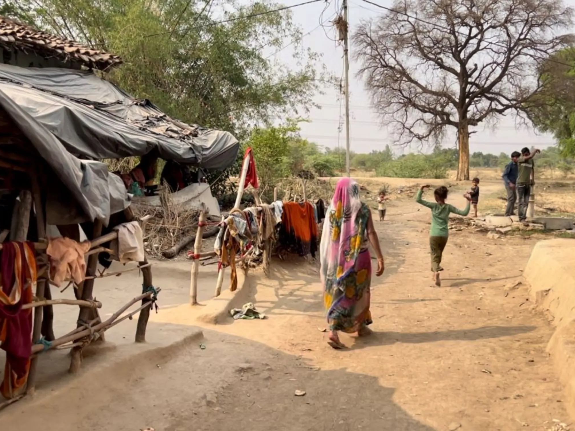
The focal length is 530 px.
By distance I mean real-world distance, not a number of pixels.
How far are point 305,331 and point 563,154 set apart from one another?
1253 inches

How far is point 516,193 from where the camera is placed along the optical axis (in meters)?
13.3

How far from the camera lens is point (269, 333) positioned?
6248 millimetres

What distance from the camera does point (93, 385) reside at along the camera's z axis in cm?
414

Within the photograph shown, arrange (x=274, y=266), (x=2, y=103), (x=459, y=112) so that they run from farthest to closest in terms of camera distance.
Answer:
1. (x=459, y=112)
2. (x=274, y=266)
3. (x=2, y=103)

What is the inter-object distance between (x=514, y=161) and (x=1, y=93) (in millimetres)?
12334

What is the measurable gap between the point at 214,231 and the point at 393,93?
67.0 ft

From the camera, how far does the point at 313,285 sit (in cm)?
859

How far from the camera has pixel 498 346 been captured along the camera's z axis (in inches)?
216

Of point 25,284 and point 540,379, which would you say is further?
point 540,379

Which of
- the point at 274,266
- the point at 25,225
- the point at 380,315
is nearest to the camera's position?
the point at 25,225

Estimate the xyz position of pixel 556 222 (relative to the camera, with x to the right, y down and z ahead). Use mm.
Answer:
(6230, 163, 12218)

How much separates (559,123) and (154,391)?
109 feet

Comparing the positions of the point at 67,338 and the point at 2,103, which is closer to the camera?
the point at 2,103

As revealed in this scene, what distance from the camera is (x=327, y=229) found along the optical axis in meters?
5.74

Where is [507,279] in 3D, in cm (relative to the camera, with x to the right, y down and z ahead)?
(342, 100, 822)

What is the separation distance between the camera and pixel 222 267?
287 inches

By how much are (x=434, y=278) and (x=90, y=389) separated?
19.1 feet

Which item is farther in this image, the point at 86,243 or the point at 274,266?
the point at 274,266

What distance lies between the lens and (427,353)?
17.7 ft

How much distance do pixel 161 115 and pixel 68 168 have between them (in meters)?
9.01

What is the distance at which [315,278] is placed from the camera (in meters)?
9.14

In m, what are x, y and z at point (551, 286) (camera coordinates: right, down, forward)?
(3.20, 0.86, 6.41)
